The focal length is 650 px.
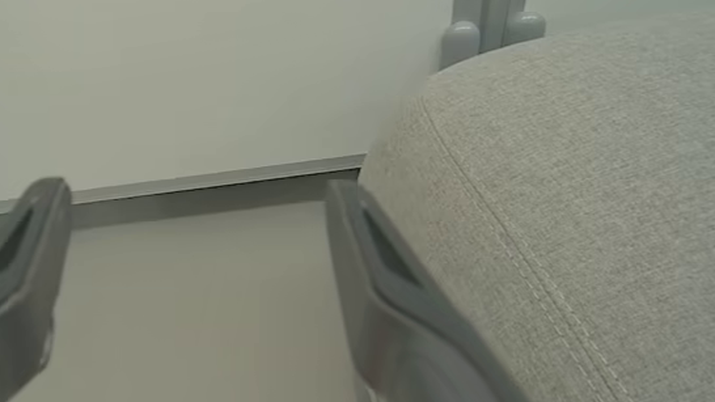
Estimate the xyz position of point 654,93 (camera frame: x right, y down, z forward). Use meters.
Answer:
(0.152, -0.058, 0.385)

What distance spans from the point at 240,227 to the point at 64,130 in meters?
0.253

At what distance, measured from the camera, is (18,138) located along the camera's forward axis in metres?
0.677

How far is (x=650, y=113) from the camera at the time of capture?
1.215 feet

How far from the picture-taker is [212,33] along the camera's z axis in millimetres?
663

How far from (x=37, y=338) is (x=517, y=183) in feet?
0.994

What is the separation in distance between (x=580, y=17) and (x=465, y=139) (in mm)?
439

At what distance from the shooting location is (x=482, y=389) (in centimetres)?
7.7

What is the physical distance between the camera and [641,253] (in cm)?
30.9

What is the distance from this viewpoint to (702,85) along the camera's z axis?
385 millimetres

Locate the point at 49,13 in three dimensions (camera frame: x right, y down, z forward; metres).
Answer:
(-0.311, -0.193, 0.598)

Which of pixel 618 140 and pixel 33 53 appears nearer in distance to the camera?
pixel 618 140

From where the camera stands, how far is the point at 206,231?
80.9 cm

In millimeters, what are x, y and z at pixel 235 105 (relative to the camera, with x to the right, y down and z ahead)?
(-136, -108, 723)

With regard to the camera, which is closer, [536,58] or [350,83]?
[536,58]

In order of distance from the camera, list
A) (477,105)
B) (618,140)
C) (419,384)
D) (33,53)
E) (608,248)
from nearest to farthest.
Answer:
1. (419,384)
2. (608,248)
3. (618,140)
4. (477,105)
5. (33,53)

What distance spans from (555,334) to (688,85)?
0.169 m

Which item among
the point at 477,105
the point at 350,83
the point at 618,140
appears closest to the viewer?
the point at 618,140

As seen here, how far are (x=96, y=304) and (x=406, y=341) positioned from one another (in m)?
0.701

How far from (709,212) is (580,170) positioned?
5.5 cm

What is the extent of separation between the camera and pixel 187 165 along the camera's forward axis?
0.758m

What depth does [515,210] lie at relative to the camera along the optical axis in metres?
0.348
